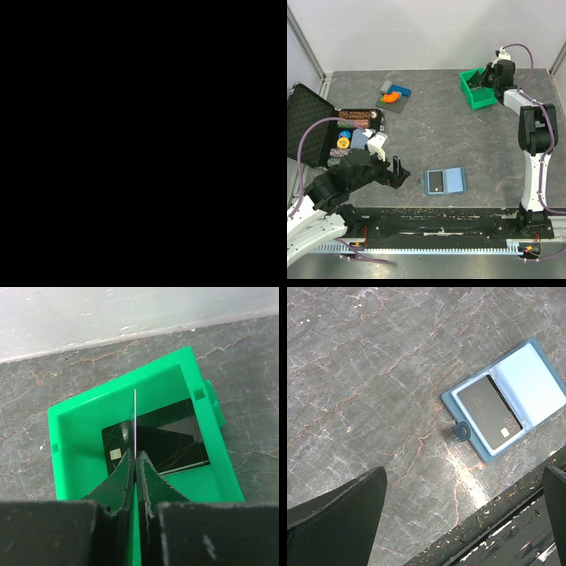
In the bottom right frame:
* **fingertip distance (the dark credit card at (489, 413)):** 20.7 centimetres
